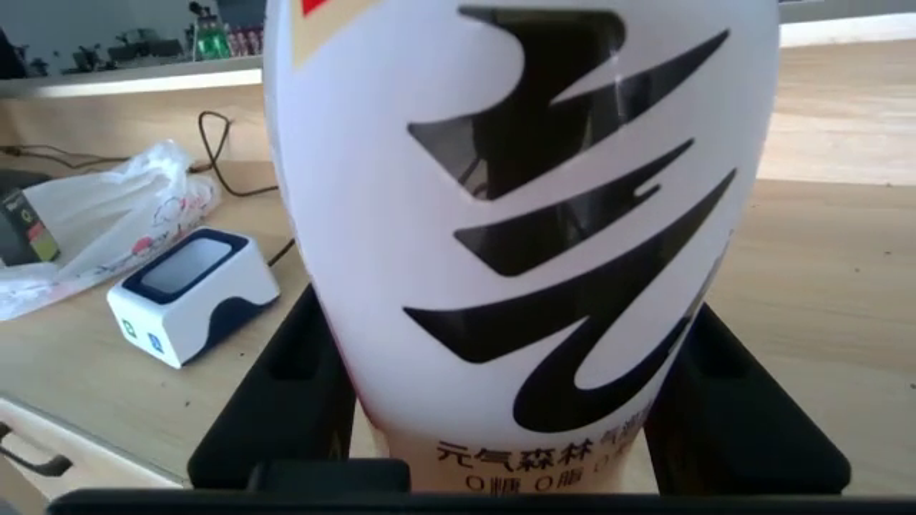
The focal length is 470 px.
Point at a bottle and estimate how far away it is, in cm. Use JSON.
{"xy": [517, 140], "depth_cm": 5.2}
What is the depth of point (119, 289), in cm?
38.4
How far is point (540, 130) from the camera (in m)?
0.052
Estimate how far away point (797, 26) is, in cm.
33.6
